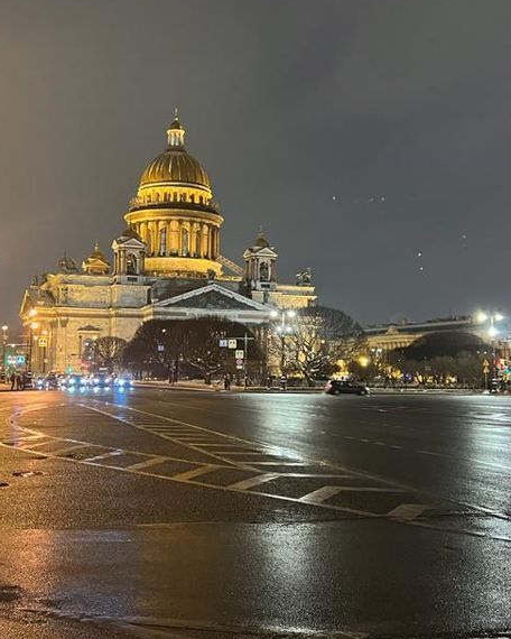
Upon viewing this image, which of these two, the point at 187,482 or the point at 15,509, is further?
the point at 187,482

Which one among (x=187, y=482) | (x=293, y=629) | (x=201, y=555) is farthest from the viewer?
(x=187, y=482)

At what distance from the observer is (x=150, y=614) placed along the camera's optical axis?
6.74 meters

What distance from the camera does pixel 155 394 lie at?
6486cm

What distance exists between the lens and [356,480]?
15.1 m

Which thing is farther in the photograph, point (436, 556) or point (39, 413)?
point (39, 413)

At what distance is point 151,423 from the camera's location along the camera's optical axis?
29.4m

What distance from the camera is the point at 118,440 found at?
22.5 m

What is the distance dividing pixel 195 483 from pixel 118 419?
17.3m

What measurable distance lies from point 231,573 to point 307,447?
43.0ft

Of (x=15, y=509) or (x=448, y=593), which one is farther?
(x=15, y=509)

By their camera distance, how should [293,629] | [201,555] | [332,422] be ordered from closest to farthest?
[293,629], [201,555], [332,422]

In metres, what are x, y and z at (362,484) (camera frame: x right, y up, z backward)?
(1.71, -2.65, -14.54)

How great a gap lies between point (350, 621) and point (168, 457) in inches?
466

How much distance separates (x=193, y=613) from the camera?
6788 mm

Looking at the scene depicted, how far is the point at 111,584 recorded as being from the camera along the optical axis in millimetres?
7650

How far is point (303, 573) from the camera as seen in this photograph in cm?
814

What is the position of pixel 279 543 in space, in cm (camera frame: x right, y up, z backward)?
(25, -235, -955)

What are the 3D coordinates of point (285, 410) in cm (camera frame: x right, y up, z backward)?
(135, -416, -4105)

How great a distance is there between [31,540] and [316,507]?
4044mm

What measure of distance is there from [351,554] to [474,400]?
57.8m

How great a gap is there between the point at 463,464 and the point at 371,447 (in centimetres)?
393

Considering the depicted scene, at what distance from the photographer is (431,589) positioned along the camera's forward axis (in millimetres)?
7686
